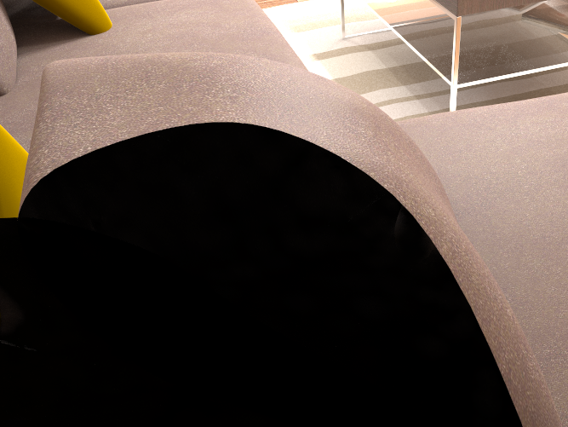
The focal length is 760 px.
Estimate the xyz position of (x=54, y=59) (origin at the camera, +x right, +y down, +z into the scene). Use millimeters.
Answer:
(-602, -406, 2039)

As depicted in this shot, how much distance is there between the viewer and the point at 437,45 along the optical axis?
265 centimetres

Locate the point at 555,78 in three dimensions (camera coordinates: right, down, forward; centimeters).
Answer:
(108, -54, 295)

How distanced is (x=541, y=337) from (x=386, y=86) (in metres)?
2.05

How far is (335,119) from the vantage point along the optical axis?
99 cm

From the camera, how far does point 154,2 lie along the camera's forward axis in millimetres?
2363

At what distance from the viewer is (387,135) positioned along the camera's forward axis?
41.8 inches

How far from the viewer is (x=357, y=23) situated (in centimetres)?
354

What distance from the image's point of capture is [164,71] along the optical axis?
3.50 ft

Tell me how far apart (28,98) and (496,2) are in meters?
1.36

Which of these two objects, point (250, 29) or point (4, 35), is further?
point (250, 29)

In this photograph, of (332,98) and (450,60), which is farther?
(450,60)

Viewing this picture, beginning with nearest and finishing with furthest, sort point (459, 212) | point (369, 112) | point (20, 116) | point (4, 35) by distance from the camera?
1. point (369, 112)
2. point (459, 212)
3. point (20, 116)
4. point (4, 35)

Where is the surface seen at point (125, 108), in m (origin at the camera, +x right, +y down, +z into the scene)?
(-0.20, -0.13, 0.98)

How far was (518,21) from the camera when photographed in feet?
9.08

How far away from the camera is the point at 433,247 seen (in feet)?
4.07

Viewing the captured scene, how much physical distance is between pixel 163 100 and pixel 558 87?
2.30 m

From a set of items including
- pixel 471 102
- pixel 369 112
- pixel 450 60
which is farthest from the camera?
pixel 471 102

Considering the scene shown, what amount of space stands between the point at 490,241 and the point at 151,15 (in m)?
1.40

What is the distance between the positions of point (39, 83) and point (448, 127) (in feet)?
3.35

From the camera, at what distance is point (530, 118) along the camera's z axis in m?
1.61

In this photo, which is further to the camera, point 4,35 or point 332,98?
point 4,35

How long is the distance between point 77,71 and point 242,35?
100 centimetres
